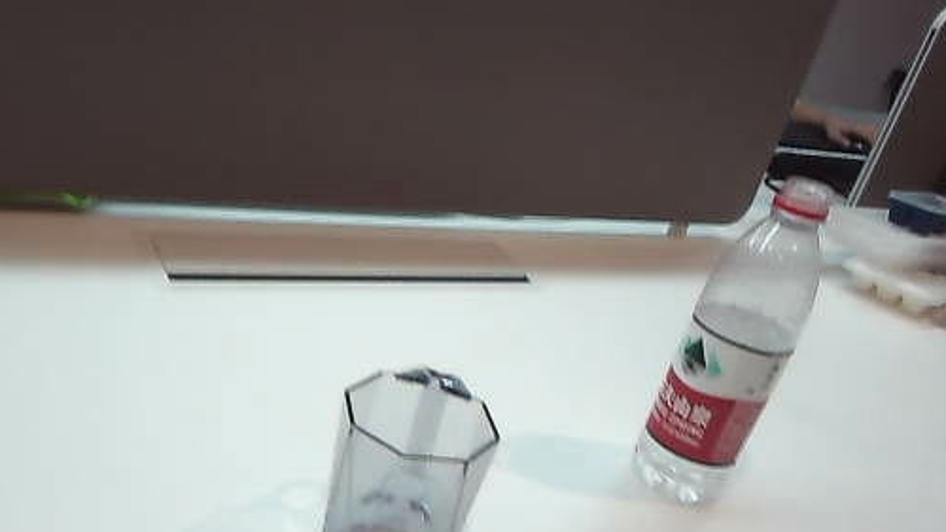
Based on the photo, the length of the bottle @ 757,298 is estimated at 22.6 cm.
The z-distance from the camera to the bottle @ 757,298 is 53.0 cm.
